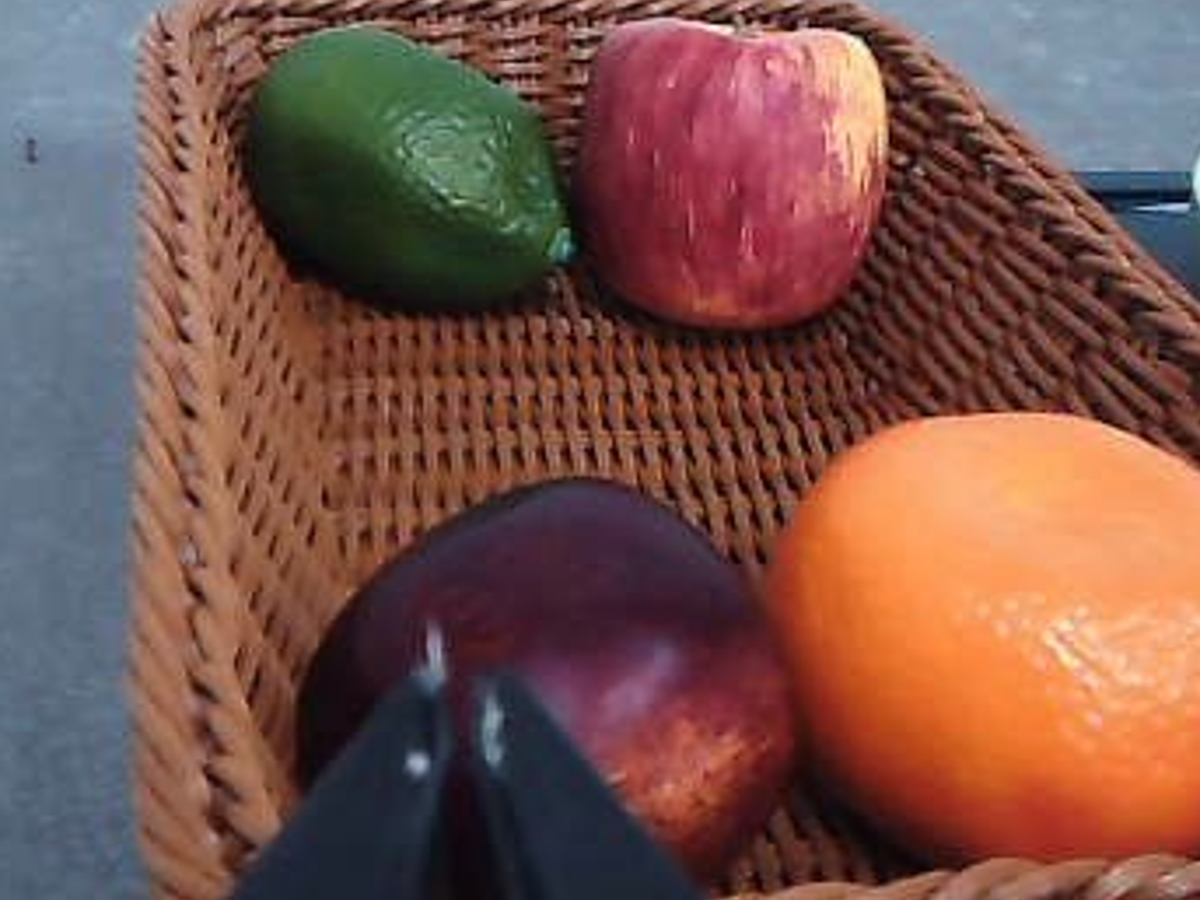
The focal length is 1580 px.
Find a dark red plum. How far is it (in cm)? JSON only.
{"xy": [554, 660], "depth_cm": 20.3}
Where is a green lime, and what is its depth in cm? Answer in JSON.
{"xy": [404, 169], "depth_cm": 34.9}
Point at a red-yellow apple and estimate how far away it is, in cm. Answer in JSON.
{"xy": [736, 169], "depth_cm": 33.8}
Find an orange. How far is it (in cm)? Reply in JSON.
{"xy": [1033, 628], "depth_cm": 21.7}
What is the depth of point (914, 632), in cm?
22.2
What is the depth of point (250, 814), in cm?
18.1
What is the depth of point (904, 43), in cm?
40.4
